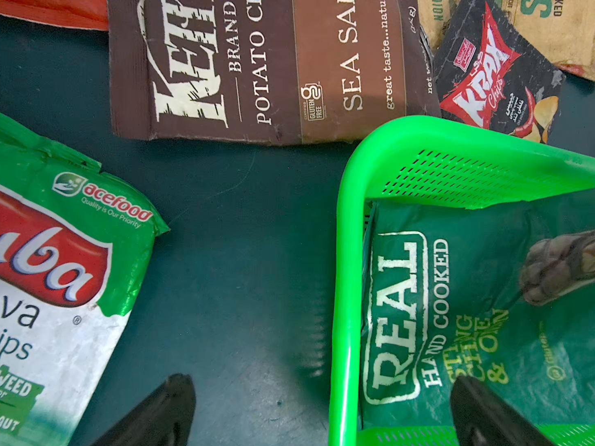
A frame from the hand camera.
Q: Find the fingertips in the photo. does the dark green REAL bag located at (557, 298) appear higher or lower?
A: higher
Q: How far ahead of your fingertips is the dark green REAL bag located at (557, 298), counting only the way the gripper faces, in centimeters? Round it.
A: 10cm
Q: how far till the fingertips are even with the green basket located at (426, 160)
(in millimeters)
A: 156mm
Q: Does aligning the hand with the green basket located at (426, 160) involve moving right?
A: yes
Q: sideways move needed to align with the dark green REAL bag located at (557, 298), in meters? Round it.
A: right 0.17m
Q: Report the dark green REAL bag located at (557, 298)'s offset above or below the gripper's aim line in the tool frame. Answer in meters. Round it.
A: down 0.04m
